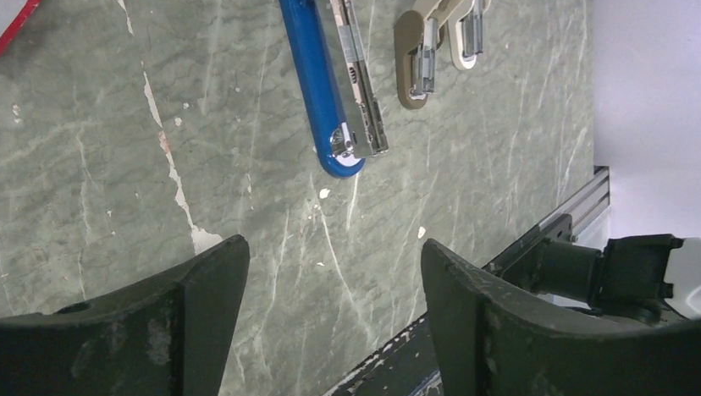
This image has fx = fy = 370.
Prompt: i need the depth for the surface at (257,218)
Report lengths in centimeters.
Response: 20.9 cm

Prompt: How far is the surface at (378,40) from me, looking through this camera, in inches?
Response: 10.1 in

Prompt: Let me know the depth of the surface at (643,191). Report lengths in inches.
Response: 23.4 in

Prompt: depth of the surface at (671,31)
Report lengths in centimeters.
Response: 50.7 cm

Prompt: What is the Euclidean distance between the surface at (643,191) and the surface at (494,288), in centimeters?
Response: 66.9 cm

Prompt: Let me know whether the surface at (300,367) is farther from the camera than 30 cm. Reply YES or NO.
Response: NO

